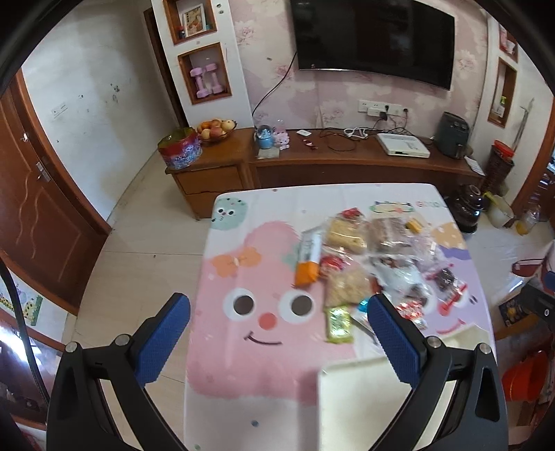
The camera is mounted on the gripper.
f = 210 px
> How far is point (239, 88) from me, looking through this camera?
Around 1.084 meters.
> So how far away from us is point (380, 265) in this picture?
Approximately 0.393 meters.
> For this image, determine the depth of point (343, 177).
1.244 meters from the camera.
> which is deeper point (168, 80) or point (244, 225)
Point (168, 80), I'd say.
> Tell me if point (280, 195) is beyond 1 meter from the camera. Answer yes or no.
No.
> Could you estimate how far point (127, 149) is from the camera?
I'd say 1.760 meters.
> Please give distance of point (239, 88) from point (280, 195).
About 0.987 meters apart.
